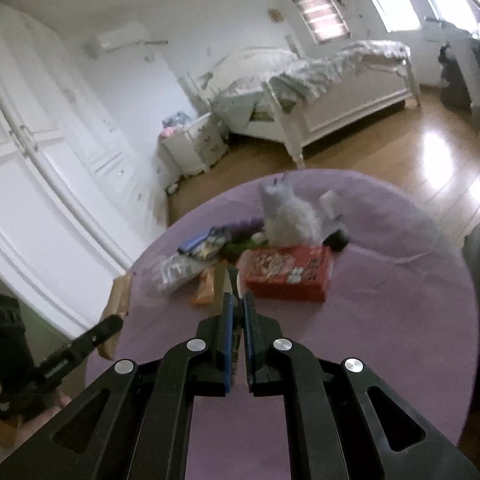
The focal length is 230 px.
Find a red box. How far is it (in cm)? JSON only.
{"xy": [288, 275], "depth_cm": 22.6}
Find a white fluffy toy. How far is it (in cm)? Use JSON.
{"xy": [288, 218], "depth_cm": 24.6}
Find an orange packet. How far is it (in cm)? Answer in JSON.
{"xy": [205, 290], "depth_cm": 29.0}
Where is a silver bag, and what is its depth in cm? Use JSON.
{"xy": [174, 275], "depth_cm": 32.7}
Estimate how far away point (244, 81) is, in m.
2.590
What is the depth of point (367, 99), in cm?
142.2
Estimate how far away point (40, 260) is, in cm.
44.7
